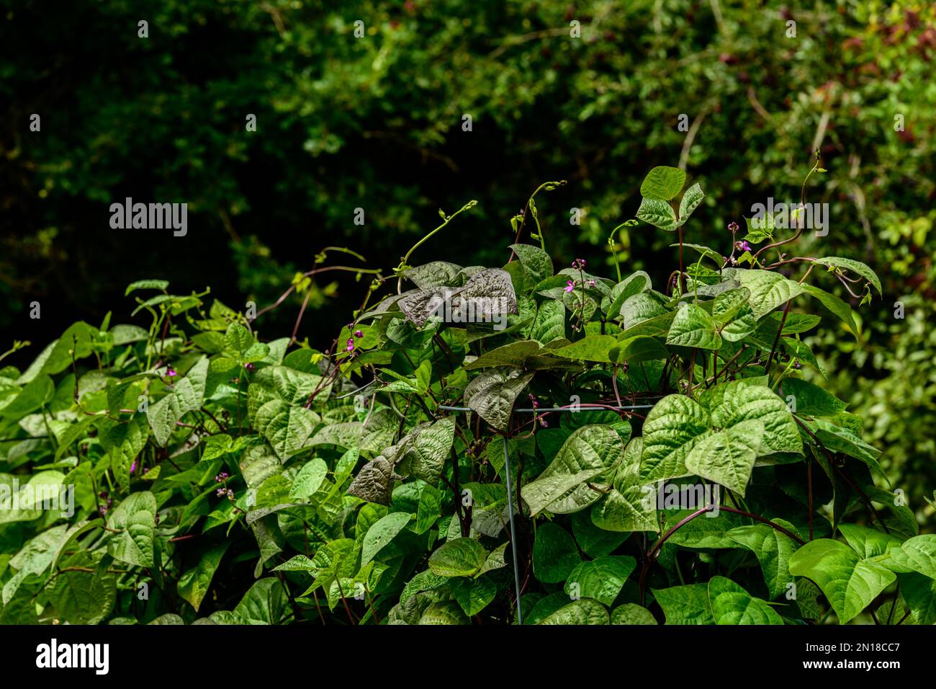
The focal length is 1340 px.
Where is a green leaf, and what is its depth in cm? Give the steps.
Location: (841, 576)
Opposite edges: (796, 550), (877, 595)
Apparent span = √((877 − 796)² + (595 − 550)²) = 93 px
Real span ≈ 10.4 cm
Depth = focal length × real span ÷ apparent span = 1340 × 10.4 ÷ 93 = 149.8 cm
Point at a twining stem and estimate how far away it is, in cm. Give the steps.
Location: (424, 239)
Opposite edges: (397, 292), (473, 199)
Apparent span = √((473 − 397)² + (292 − 199)²) = 120 px
Real span ≈ 15.8 cm
Depth = focal length × real span ÷ apparent span = 1340 × 15.8 ÷ 120 = 176.4 cm
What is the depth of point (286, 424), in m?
2.006
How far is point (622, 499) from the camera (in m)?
1.551
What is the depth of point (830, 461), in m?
1.648
